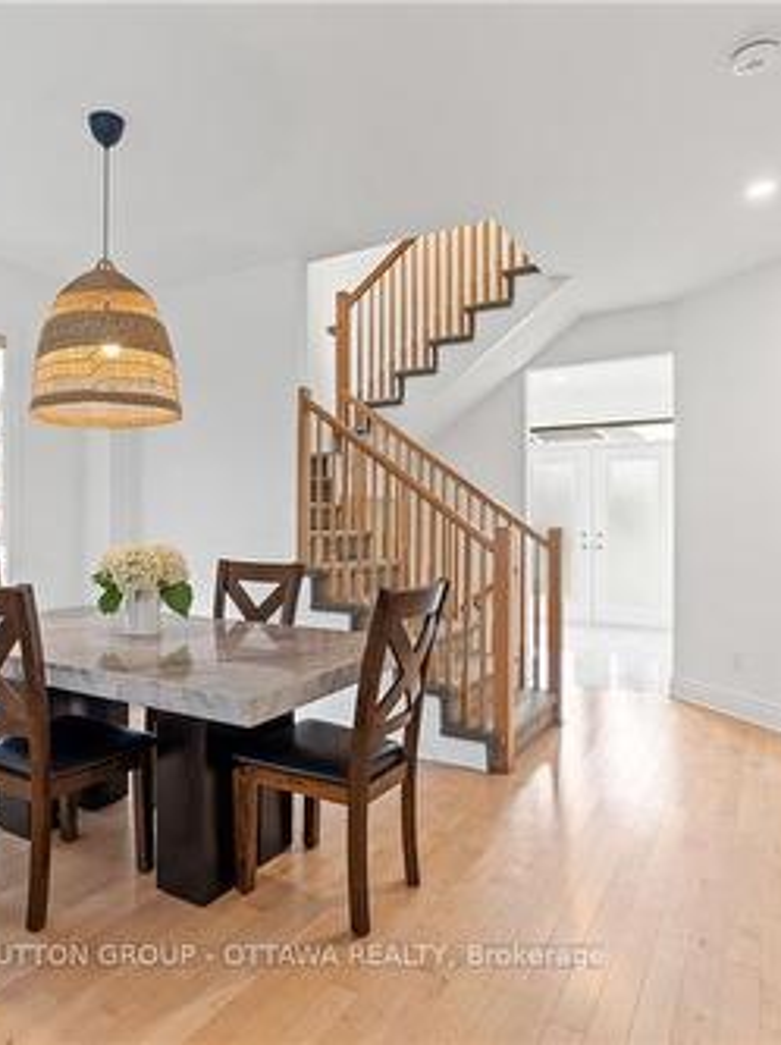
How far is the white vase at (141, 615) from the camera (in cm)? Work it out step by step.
Edges: (141, 589), (141, 636)
Physical size ~ 17.4 cm
Size in the image = 636 - 589 = 47 px
Focal length ~ 720 px
Depth = focal length * physical size / size in the image = 720 * 17.4 / 47 = 266.6 cm
